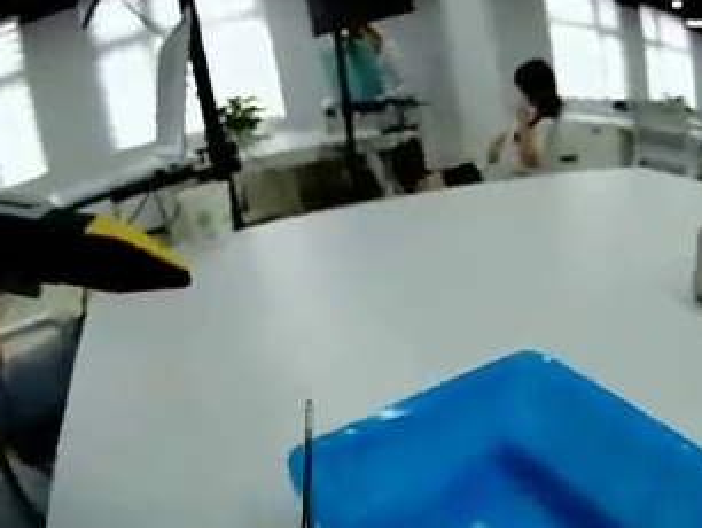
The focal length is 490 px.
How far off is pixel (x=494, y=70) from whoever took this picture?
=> That's 3611 mm.
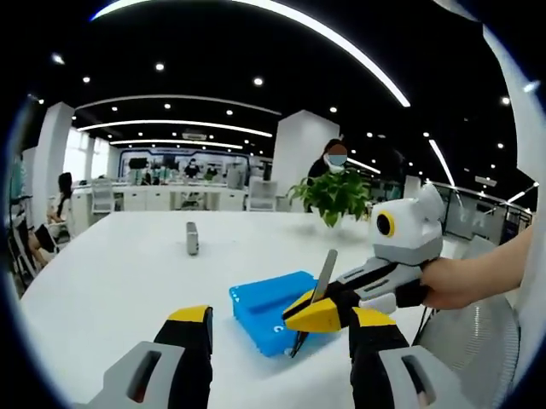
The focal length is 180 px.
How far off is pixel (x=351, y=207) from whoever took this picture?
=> That's 744 mm.
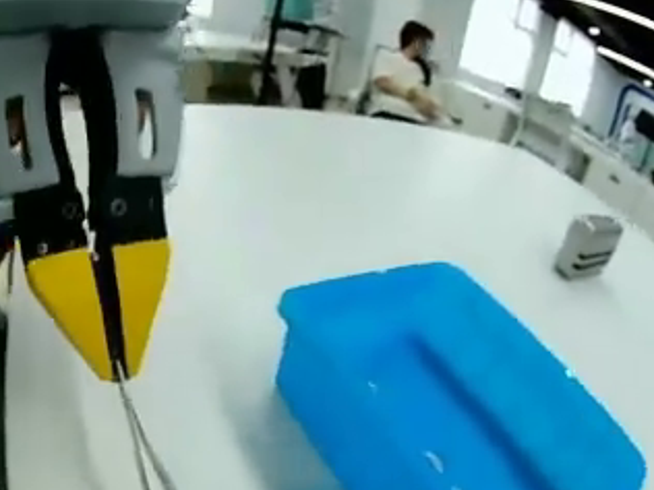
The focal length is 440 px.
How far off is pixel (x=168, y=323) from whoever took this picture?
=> That's 224 mm.
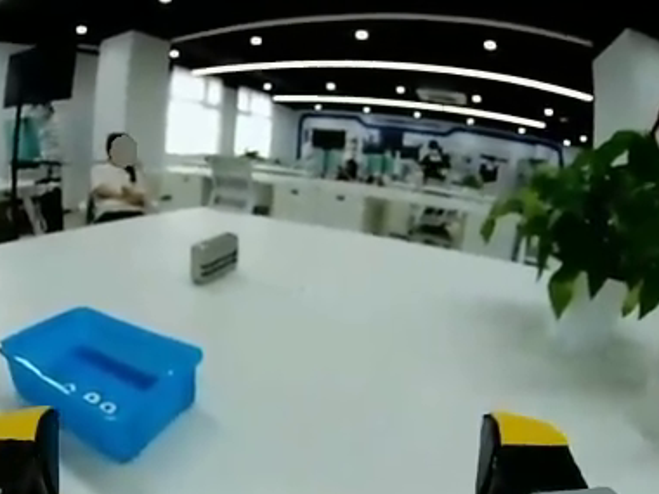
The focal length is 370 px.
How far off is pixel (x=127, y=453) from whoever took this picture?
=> That's 203 mm.
